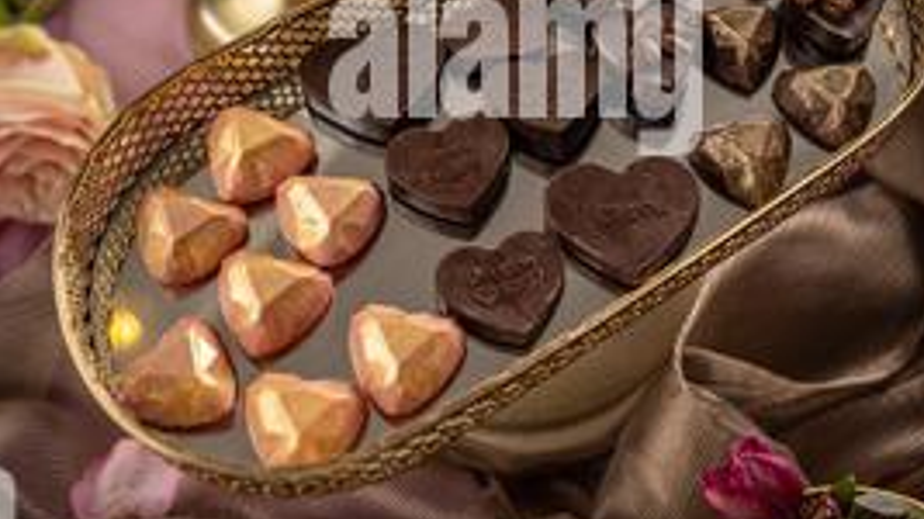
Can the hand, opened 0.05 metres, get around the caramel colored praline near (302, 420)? Yes
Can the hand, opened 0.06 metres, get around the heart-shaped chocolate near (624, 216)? Yes
